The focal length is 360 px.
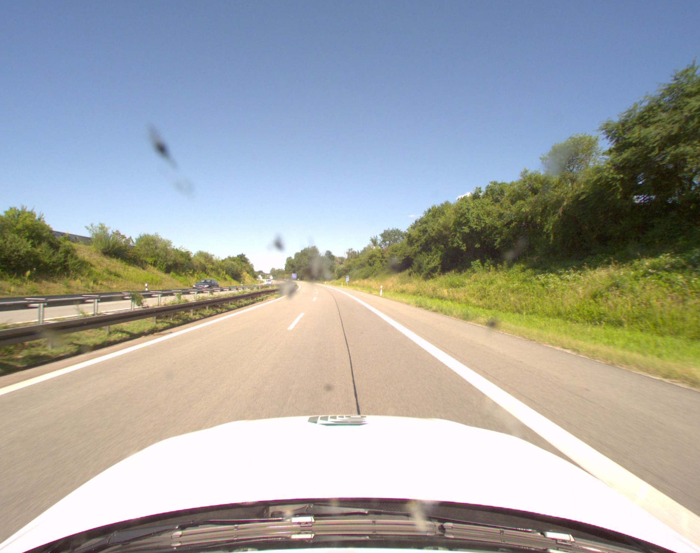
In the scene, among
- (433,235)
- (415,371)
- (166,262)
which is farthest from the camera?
(166,262)

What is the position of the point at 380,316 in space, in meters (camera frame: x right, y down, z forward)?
(1.28, 1.70, 15.63)

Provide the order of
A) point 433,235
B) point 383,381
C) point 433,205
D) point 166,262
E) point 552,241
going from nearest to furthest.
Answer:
point 383,381 → point 552,241 → point 433,235 → point 433,205 → point 166,262

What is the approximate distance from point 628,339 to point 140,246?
5932cm

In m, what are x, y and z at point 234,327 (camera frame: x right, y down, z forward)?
(-4.12, 1.78, 12.40)

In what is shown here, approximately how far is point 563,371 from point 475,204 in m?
26.4

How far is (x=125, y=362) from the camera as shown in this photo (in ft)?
23.1

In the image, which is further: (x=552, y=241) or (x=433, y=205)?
(x=433, y=205)

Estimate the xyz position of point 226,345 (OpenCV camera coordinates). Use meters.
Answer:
(-3.11, 1.71, 8.80)

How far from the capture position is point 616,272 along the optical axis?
47.8 feet

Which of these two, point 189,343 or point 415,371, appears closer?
point 415,371

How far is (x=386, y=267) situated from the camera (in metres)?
74.7

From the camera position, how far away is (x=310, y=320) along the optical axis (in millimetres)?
14201

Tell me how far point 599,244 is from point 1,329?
2365 centimetres

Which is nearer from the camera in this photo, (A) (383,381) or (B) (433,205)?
(A) (383,381)

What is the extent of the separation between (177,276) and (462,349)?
57.5 m

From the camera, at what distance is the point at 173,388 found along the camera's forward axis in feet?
17.0

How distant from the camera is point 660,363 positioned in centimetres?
633

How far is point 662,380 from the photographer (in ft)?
17.8

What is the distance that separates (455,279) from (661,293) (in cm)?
1876

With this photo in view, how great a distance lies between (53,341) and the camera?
7.64 meters

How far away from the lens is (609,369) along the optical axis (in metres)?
6.01

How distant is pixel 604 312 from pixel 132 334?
595 inches
